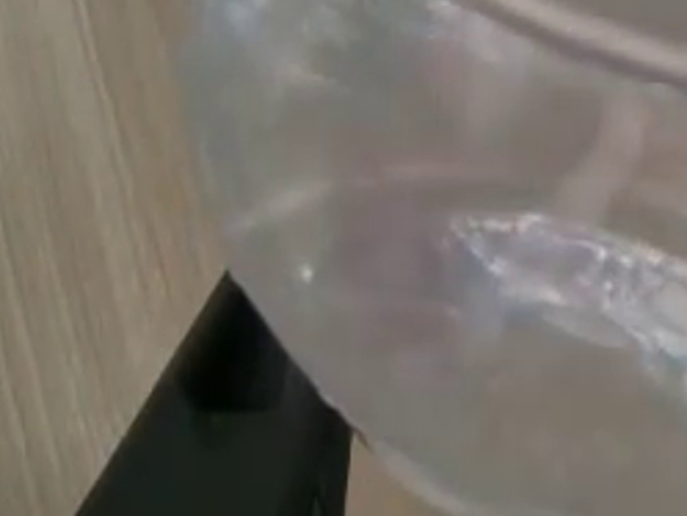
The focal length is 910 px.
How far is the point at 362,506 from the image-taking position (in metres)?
0.35

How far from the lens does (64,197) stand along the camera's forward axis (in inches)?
14.08

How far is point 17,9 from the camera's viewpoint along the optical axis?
36.8 centimetres

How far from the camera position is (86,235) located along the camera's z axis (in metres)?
0.36

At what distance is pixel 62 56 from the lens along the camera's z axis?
0.37 metres

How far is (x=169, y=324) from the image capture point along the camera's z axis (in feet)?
1.19

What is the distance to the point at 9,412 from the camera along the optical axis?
331 millimetres

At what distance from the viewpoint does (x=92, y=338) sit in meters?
0.35
